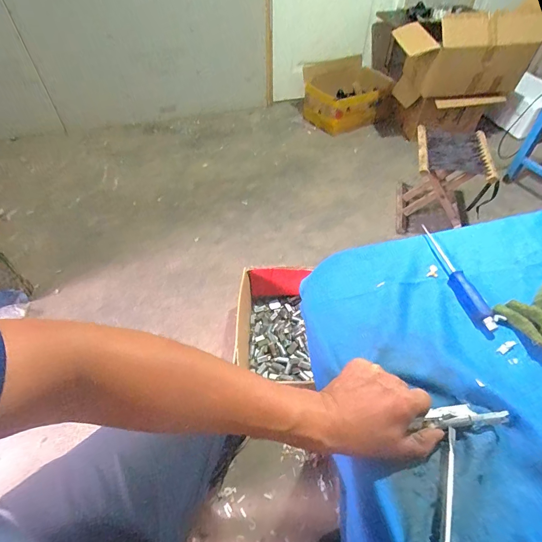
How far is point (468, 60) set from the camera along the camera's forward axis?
5.205 feet

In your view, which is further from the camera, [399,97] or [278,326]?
[399,97]

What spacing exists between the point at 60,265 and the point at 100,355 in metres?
1.45

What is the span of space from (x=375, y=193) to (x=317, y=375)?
4.408 ft

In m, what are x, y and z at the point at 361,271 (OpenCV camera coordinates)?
(0.127, 0.001, 0.487)

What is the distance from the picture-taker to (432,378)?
0.38 m

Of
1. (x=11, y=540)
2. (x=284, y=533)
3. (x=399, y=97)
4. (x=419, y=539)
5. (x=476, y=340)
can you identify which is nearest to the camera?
(x=11, y=540)

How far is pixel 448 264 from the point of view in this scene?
1.672 ft

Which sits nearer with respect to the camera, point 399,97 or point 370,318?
point 370,318

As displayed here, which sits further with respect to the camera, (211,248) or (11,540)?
(211,248)

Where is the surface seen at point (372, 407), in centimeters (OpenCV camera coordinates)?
(9.5, 12.8, 32.7)

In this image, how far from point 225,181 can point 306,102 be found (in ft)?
2.55

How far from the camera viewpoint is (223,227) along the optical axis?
1.48m

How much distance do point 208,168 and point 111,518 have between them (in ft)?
5.02

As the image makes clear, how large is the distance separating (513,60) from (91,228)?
2042 mm

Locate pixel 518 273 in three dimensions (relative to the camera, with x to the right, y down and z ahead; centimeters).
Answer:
(34.9, 0.3, 49.1)

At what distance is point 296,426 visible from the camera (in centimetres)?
30.4

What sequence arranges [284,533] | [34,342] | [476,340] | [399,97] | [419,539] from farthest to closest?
[399,97]
[284,533]
[476,340]
[419,539]
[34,342]

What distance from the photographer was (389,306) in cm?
45.3

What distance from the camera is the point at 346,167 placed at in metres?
1.77

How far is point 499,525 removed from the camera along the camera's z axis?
0.31m

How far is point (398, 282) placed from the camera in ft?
1.57

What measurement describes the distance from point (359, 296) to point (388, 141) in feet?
5.57
